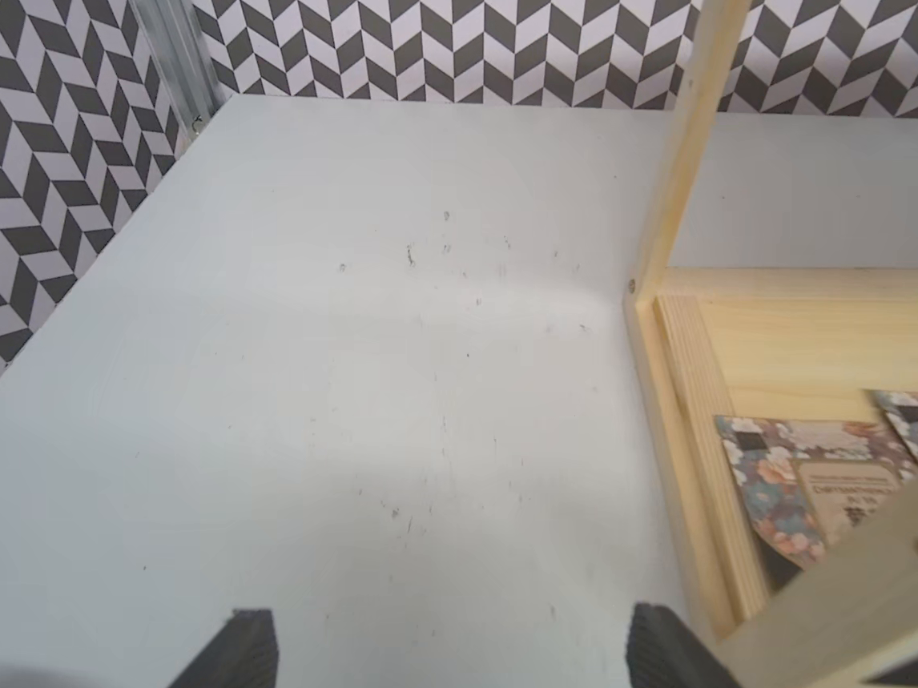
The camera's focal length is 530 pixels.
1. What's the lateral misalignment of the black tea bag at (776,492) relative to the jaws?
Relative to the jaws, the side-to-side position of the black tea bag at (776,492) is 13.8 centimetres right.
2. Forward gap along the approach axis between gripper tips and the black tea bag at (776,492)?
Measured along the approach axis, the fingertips are short of the black tea bag at (776,492) by 9.8 centimetres.
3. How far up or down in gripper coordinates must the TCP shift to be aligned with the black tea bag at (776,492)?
The TCP, moving up or down in the gripper frame to center on the black tea bag at (776,492), needs to go 6.5 centimetres down.
